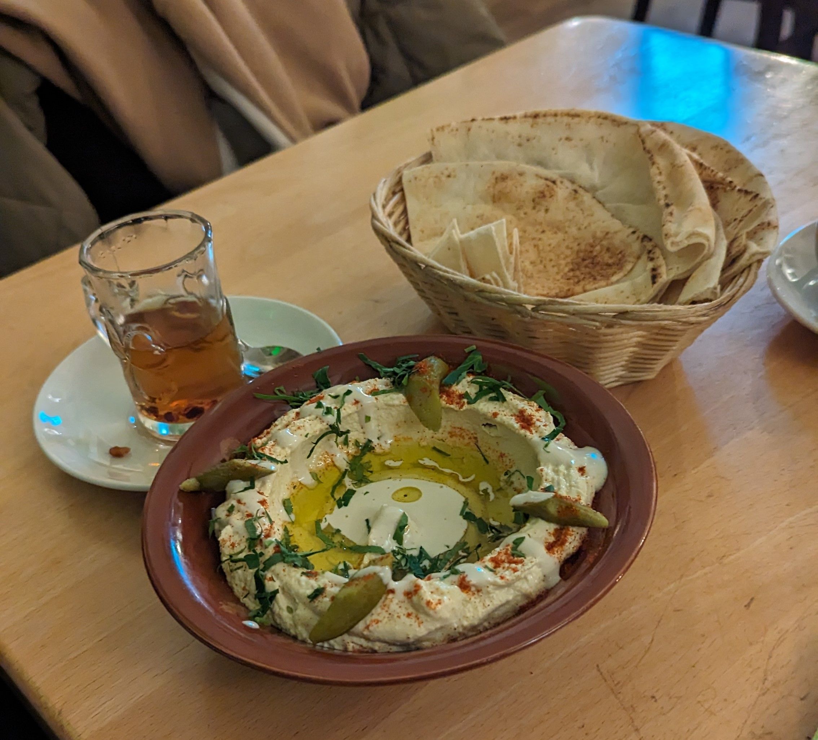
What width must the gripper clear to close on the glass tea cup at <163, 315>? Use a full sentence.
The glass tea cup at <163, 315> has a width of 6.1 cm.
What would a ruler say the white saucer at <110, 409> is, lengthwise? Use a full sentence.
The real-world length of the white saucer at <110, 409> comes to approximately 14.6 cm.
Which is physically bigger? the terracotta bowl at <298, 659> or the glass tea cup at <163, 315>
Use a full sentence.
Going by longest dimension, the larger of the terracotta bowl at <298, 659> and the glass tea cup at <163, 315> is the terracotta bowl.
